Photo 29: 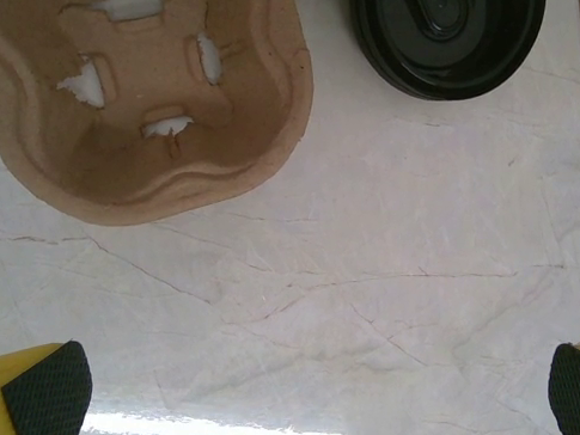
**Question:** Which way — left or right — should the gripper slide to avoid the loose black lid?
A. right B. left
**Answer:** B

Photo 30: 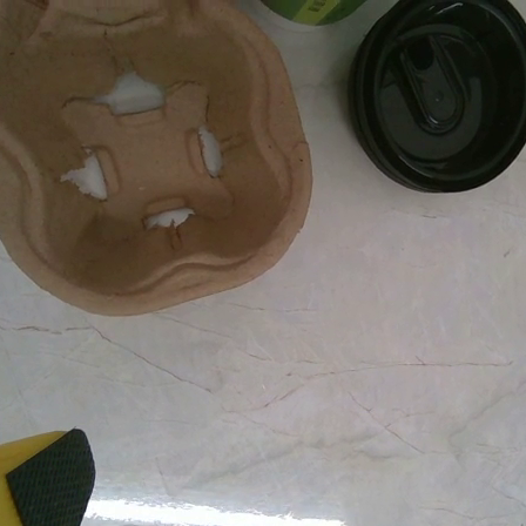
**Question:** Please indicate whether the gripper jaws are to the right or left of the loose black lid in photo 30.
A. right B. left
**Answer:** B

